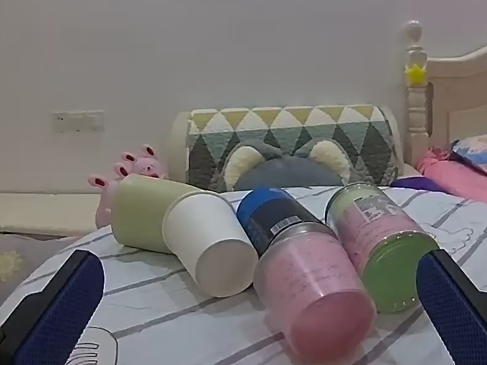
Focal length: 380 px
The true width of the white paper cup is 55 millimeters.
The vector from the pale green roll located at (141,200) to the white paper cup located at (202,230) has a length of 102 millimeters.
